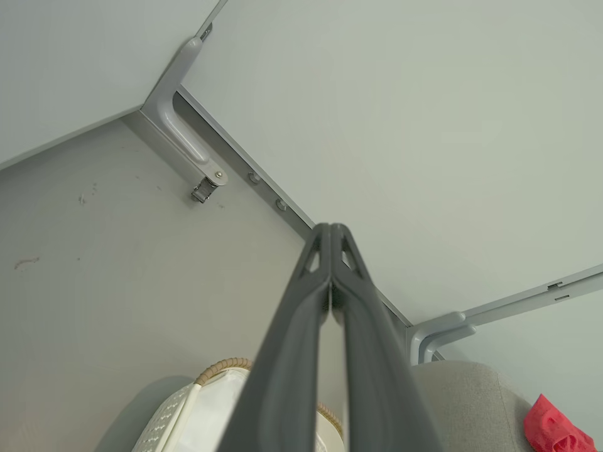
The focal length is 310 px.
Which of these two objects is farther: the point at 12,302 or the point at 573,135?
the point at 573,135

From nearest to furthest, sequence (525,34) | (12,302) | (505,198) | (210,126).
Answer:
(12,302) < (525,34) < (505,198) < (210,126)

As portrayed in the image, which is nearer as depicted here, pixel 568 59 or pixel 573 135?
pixel 568 59

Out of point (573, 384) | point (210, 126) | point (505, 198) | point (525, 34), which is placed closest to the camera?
point (525, 34)

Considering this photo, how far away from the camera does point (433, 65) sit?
1.635 feet

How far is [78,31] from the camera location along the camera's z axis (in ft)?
0.933

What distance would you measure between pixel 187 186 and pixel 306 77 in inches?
12.34

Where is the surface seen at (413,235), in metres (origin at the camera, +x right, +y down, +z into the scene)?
(0.262, 0.022, 0.715)

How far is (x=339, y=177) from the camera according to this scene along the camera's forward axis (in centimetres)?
67.4

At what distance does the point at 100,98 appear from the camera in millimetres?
419

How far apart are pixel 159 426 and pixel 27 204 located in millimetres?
340

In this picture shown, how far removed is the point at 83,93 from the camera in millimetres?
380

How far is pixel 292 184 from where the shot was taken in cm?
71.6

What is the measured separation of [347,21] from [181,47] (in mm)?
267

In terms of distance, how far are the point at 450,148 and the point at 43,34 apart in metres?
0.594

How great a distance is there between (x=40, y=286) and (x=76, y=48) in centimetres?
29.1

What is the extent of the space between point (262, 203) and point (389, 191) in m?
0.313

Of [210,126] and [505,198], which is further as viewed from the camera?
[210,126]

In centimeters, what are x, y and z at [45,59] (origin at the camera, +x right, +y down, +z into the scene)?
(-23.7, -15.3, 28.4)

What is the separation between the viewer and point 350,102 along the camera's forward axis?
0.572 meters

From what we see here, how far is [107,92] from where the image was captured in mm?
417

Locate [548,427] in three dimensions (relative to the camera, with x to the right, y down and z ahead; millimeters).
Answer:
(387, 318, 455)

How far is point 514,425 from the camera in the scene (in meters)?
0.492
